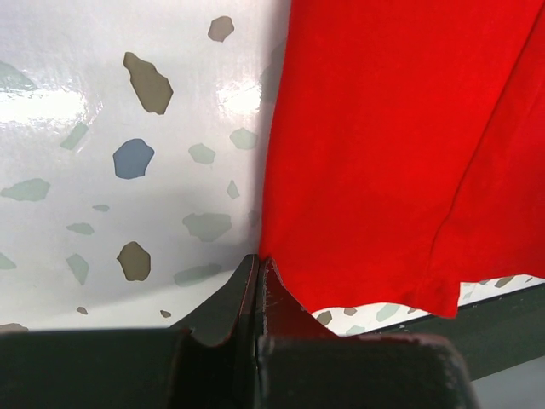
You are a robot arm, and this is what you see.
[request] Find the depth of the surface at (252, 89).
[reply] Roughly 11.5 cm.
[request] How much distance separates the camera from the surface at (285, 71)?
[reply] That's 11.1 cm.
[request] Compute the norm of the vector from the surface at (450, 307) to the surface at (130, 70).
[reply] 20.2 cm
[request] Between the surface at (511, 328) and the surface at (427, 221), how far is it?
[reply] I get 20.1 cm.
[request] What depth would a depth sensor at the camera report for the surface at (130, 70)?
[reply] Looks like 10.0 cm.
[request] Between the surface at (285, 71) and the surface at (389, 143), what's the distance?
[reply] Roughly 5.2 cm.
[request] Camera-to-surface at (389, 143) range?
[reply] It's roughly 13.4 cm from the lens.
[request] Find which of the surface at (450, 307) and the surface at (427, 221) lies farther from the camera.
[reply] I'd go with the surface at (450, 307).
